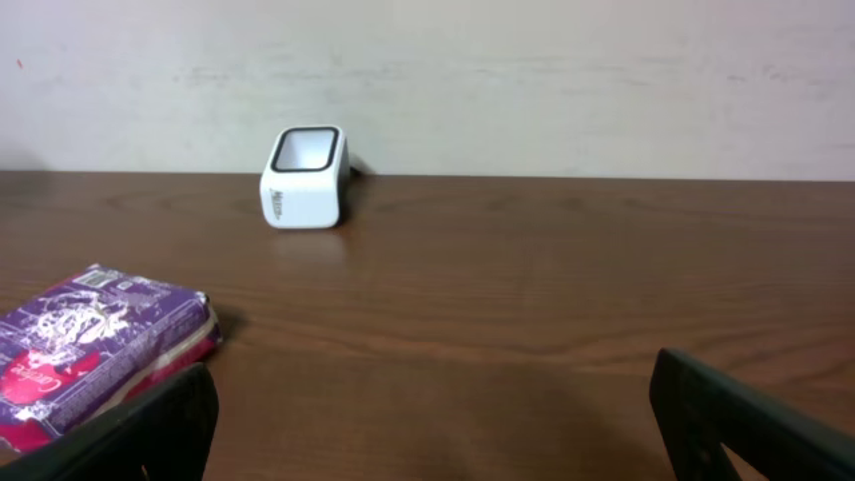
sideways move to the barcode (cm; count left as positive) = +25
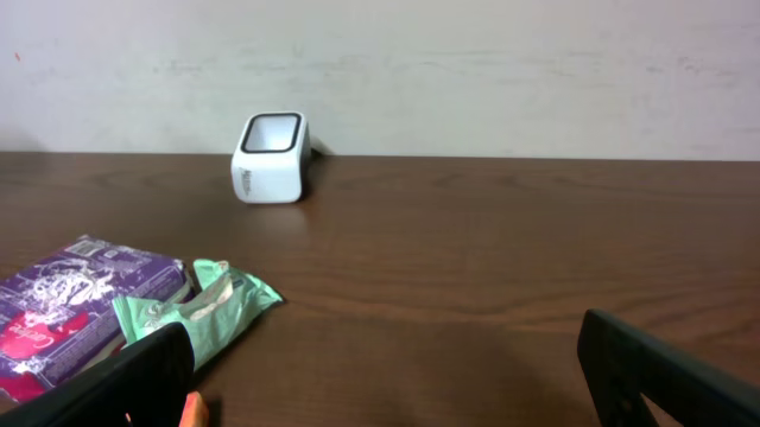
sideways move to the teal wrapper (cm; positive means left) = +11
